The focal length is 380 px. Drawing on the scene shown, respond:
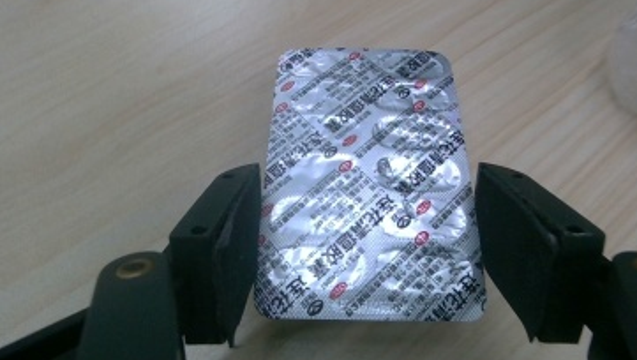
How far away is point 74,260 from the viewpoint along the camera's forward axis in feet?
0.43

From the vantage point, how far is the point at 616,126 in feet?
0.50

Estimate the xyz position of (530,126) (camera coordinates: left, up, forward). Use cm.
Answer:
(-8.8, 2.2, 15.4)

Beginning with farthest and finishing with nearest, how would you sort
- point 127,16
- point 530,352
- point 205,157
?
point 127,16 → point 205,157 → point 530,352

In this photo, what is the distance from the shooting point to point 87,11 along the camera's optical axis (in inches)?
6.97

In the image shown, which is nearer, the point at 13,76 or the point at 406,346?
the point at 406,346

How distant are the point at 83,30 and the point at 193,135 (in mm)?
78

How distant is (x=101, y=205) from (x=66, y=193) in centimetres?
1.5

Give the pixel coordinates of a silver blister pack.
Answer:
(367, 186)

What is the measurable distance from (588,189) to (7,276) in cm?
20.6

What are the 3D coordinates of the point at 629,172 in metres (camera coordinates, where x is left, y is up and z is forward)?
(-0.122, 0.003, 0.145)

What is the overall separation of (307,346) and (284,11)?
0.14m

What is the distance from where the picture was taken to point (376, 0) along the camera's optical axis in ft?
0.60

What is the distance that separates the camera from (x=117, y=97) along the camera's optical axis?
157 mm

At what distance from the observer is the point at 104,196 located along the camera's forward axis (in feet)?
0.46

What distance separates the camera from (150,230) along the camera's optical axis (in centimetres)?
13.4

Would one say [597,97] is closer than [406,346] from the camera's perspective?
No

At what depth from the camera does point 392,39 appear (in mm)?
172
